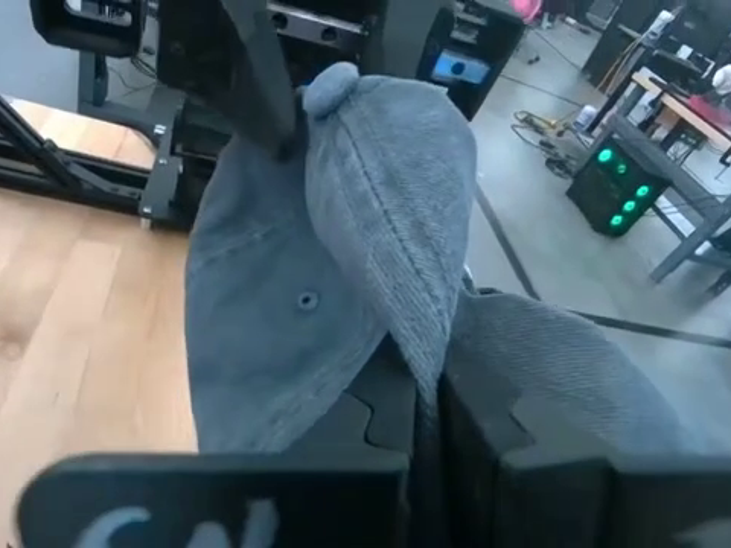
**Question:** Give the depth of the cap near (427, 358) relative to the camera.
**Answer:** roughly 87 millimetres

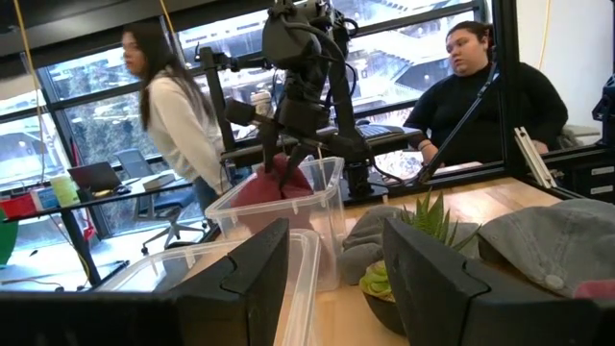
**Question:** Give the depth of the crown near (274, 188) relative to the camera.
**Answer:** roughly 474 millimetres

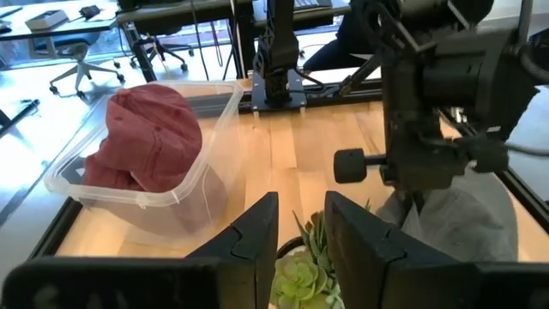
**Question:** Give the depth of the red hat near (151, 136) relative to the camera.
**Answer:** roughly 335 millimetres

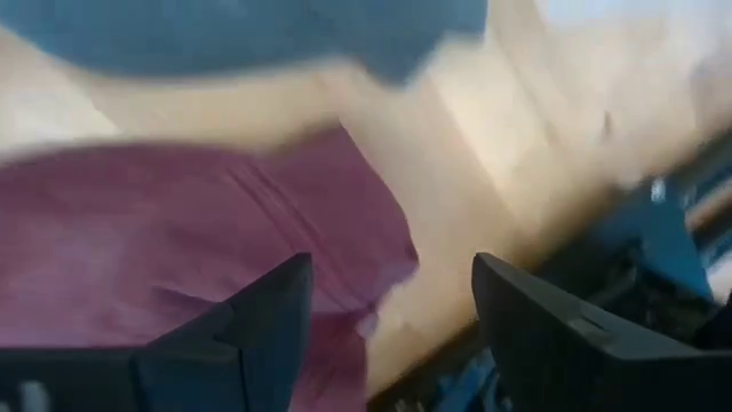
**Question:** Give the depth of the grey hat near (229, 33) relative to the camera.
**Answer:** roughly 179 millimetres

